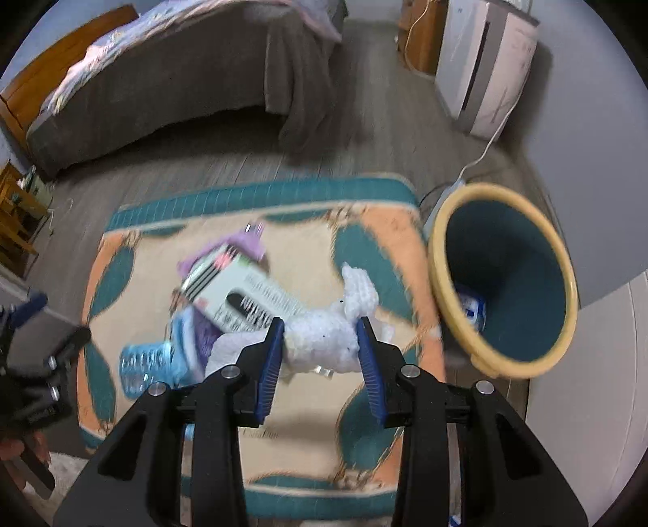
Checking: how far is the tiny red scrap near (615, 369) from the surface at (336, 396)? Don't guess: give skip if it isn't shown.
skip

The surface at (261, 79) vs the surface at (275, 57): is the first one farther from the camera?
Yep.

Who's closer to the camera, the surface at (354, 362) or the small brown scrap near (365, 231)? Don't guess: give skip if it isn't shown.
skip

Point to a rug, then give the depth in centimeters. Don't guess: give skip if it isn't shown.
(307, 397), 21.9 cm

